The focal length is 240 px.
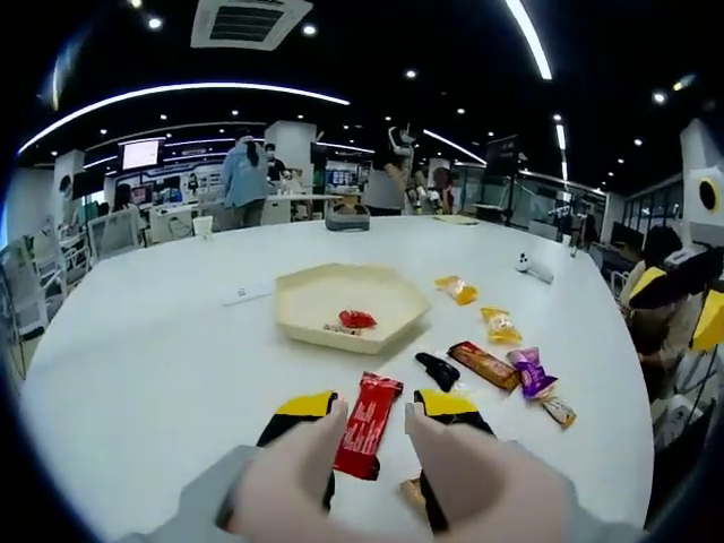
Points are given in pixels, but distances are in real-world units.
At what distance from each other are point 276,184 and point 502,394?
13.264ft

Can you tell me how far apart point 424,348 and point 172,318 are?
1.130 ft

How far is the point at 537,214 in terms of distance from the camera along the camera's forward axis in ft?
14.945

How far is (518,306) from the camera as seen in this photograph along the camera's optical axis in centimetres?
37.2

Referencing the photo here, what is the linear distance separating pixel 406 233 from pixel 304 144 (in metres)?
5.259

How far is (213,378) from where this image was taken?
0.179 metres

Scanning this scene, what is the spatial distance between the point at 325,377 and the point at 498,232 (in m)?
1.356

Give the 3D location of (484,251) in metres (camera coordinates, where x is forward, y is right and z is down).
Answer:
(0.734, 0.380, -0.093)

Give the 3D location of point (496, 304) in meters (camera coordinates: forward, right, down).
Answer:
(0.373, 0.216, 0.044)

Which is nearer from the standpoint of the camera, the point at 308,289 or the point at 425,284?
the point at 308,289

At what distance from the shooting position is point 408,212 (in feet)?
5.183

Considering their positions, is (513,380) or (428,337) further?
(428,337)

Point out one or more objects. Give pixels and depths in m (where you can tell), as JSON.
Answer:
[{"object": "tan tray", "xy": [351, 303], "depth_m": 0.339}, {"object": "red candy bar", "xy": [368, 424], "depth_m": 0.148}, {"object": "white table", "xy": [147, 362]}]

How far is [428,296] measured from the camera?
0.387 m

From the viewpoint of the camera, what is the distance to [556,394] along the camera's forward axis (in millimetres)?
176

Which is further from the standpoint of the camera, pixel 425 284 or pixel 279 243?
pixel 279 243

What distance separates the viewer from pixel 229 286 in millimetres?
361

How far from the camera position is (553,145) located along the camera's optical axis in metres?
3.412
